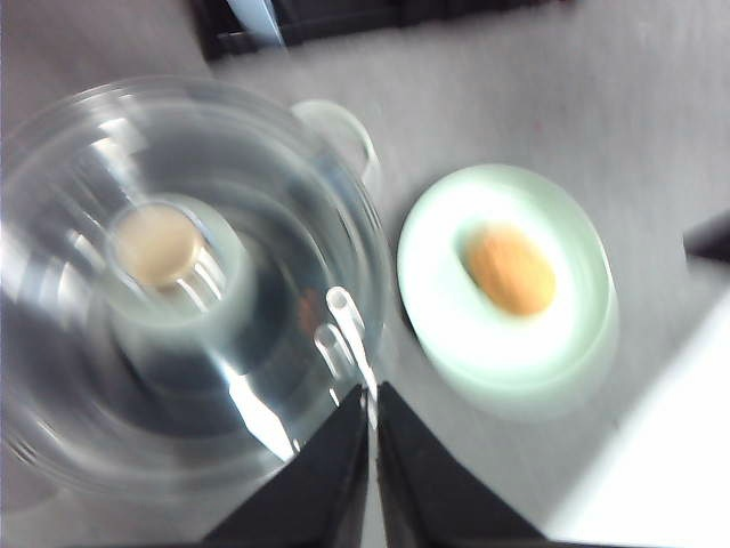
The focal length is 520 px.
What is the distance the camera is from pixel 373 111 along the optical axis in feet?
1.690

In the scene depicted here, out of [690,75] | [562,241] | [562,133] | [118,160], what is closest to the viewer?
[118,160]

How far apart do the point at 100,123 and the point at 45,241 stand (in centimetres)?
8.1

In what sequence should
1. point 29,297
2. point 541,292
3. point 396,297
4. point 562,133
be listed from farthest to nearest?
point 562,133 > point 396,297 > point 541,292 > point 29,297

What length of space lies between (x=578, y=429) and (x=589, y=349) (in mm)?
75

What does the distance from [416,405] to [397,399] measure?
350 mm

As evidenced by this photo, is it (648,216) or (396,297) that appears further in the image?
(648,216)

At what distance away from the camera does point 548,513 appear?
447mm

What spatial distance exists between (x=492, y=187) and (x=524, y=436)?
23.7 cm

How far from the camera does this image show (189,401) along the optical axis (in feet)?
1.246

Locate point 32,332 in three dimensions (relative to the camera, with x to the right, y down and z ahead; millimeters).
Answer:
(-210, 36, 315)

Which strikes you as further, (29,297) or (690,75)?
(690,75)

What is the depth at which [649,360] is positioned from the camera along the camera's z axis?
1.648ft

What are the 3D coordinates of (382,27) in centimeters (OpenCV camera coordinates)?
(0.3, -25.0, 53.2)

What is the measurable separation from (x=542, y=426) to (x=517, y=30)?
1.366 ft

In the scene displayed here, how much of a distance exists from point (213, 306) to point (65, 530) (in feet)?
0.813

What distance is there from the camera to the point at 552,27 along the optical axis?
58.1 cm

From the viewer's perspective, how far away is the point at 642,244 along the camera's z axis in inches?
21.07

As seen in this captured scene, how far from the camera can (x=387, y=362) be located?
45.8 centimetres

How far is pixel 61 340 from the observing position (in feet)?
1.120

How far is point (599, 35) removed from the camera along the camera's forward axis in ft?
1.939

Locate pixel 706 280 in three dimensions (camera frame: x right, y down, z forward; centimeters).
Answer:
(33.8, 0.7, 53.8)

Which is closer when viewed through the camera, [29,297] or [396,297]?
[29,297]
